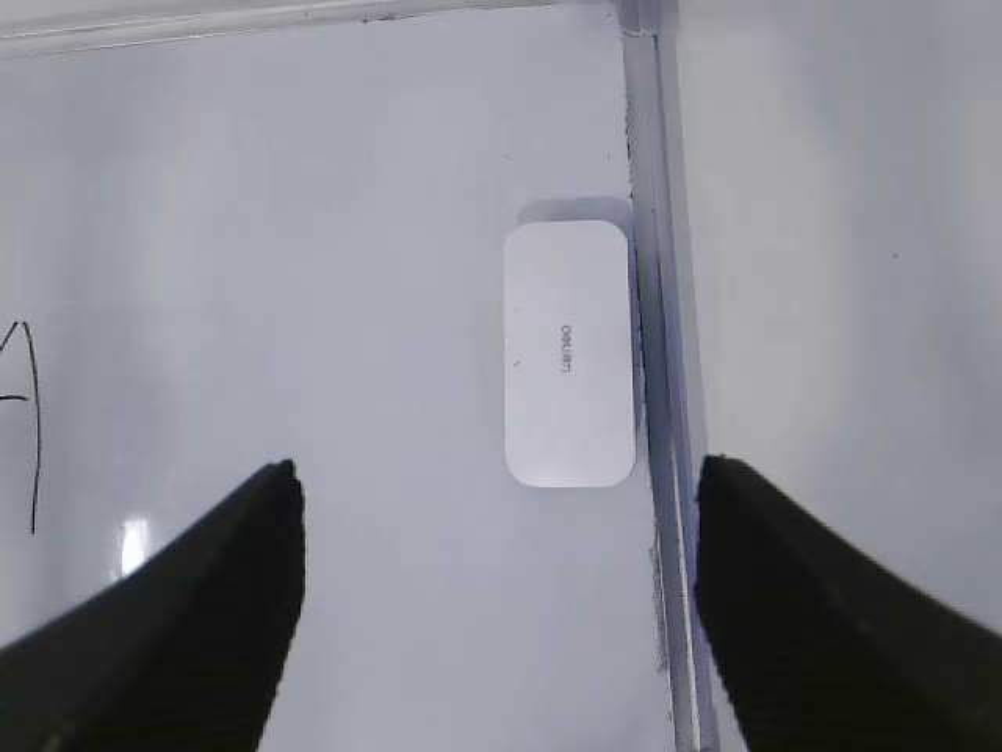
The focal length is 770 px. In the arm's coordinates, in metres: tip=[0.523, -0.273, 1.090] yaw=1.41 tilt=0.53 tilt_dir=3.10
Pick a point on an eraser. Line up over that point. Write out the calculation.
Eraser: at (570, 353)
Where the gripper would land: (522, 449)
Gap right in the image ≈ 0.024 m
Gap up in the image ≈ 0.046 m
Image right, in the arm's axes = (cos(yaw), sin(yaw)) = (cos(1.41), sin(1.41)) = (0.160, 0.987)
Image up, in the arm's axes = (-sin(yaw), cos(yaw)) = (-0.987, 0.160)
Move = gap right * image right + gap up * image up = 0.024 * (0.160, 0.987) + 0.046 * (-0.987, 0.160) = (-0.042, 0.031) m
Target = tip + move = (0.523, -0.273) + (-0.042, 0.031) = (0.481, -0.242) m
Length of the move = sqrt((-0.042)^2 + 0.031^2) = 0.052 m
Lined up before the move (within 0.02 m)? 0.052 >= 0.02, so no
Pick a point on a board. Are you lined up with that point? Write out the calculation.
Board: at (313, 235)
Where the gripper would land: (522, 449)
Gap right in the image ≈ -0.116 m
Gap up in the image ≈ 0.117 m
Image right, in the arm's axes = (cos(yaw), sin(yaw)) = (cos(1.41), sin(1.41)) = (0.160, 0.987)
Image up, in the arm's axes = (-sin(yaw), cos(yaw)) = (-0.987, 0.160)
Move = gap right * image right + gap up * image up = -0.116 * (0.160, 0.987) + 0.117 * (-0.987, 0.160) = (-0.134, -0.096) m
Target = tip + move = (0.523, -0.273) + (-0.134, -0.096) = (0.389, -0.369) m
Length of the move = sqrt((-0.134)^2 + (-0.096)^2) = 0.165 m
Lined up (within 0.02 m)? 0.165 >= 0.02, so no
